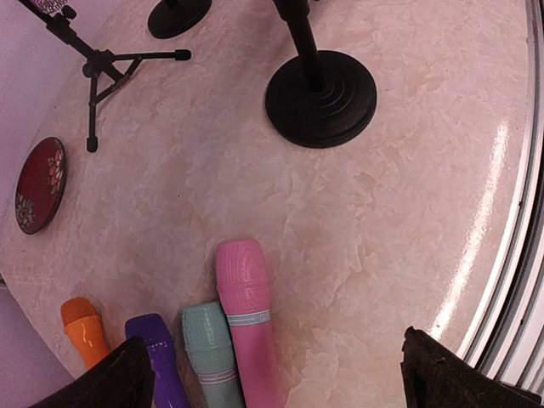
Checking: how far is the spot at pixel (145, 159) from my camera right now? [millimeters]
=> The camera is 337 millimeters from the spot at pixel (145, 159).
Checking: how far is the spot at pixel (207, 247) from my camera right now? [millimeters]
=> The camera is 290 millimeters from the spot at pixel (207, 247).
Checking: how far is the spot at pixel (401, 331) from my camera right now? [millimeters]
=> The camera is 226 millimeters from the spot at pixel (401, 331).
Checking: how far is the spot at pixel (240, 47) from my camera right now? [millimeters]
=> The camera is 338 millimeters from the spot at pixel (240, 47).
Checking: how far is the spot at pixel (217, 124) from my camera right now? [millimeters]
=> The camera is 319 millimeters from the spot at pixel (217, 124).
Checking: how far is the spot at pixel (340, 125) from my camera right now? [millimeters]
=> The camera is 269 millimeters from the spot at pixel (340, 125).
